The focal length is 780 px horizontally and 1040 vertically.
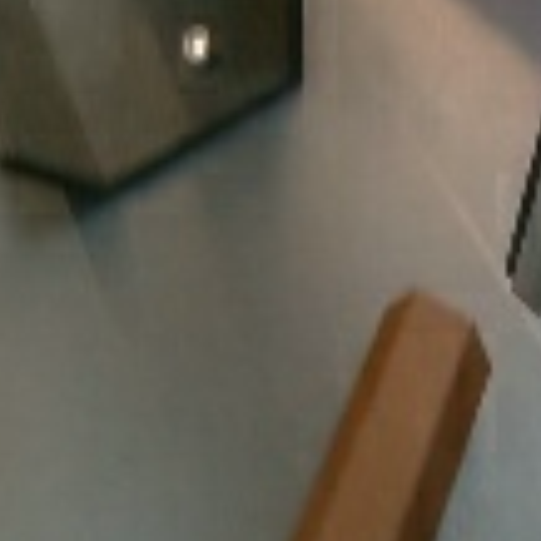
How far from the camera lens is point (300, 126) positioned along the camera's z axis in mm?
274

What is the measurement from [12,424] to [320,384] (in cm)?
9.1

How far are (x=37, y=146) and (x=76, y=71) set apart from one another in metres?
0.044

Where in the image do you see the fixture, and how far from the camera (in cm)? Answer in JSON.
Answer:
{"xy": [111, 17], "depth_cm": 28.9}

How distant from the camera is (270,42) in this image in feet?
0.909

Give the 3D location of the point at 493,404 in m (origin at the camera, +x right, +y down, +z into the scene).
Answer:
(0.067, 0.030, 0.230)

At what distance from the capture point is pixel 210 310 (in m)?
0.247

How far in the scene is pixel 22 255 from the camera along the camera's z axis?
0.258m

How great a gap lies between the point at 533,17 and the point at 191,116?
135 millimetres

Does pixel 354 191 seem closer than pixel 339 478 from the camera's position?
No

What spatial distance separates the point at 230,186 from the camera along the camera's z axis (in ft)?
0.870

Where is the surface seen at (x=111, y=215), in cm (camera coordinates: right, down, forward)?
(-5.3, -1.4, 26.3)

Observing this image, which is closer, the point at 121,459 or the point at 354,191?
the point at 121,459

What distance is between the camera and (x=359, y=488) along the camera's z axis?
193 millimetres

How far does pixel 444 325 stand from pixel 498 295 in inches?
1.74

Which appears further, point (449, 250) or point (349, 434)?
point (449, 250)

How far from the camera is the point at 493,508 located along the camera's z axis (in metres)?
0.218

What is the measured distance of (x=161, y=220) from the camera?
26.1cm
